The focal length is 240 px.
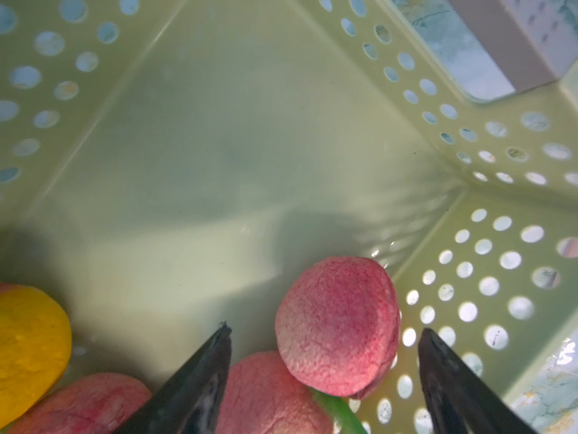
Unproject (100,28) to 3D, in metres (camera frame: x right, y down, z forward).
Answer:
(-0.078, -0.074, 0.109)

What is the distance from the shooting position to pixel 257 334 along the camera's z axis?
168 mm

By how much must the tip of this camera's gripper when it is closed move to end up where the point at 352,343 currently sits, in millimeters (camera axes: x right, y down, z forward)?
(15, 6, 9)

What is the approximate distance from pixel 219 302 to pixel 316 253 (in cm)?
6.8

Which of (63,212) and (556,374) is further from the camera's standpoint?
(556,374)

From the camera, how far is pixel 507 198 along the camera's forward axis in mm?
119

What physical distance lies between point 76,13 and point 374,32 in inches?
4.70

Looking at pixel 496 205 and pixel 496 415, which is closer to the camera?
pixel 496 415

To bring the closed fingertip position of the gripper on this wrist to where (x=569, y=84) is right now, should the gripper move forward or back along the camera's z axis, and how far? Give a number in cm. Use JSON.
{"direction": "back", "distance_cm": 3.4}

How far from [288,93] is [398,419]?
163 mm

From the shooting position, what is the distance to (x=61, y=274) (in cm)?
16.0

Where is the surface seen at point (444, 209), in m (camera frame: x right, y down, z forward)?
(0.104, -0.005, 0.149)

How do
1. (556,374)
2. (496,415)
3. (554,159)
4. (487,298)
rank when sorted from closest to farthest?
(496,415)
(554,159)
(487,298)
(556,374)

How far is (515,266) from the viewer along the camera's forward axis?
0.332 feet

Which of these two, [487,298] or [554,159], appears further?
[487,298]

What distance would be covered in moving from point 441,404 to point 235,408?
92mm

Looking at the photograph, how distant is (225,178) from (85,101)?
0.07 meters

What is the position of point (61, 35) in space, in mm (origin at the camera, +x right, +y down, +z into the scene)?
(-85, -65, 101)

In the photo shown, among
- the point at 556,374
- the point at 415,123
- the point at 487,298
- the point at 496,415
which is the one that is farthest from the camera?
the point at 556,374

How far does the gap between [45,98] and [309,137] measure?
11.8 centimetres

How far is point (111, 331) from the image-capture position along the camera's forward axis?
0.17 metres

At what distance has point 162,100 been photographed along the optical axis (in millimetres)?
140

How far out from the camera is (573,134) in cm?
7.2

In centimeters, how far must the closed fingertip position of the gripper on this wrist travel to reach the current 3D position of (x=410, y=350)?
6.0

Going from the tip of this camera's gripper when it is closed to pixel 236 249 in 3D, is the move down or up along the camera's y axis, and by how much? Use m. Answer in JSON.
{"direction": "up", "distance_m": 0.028}

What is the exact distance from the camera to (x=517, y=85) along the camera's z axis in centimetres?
7.4

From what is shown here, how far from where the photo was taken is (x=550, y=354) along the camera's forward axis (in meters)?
0.08
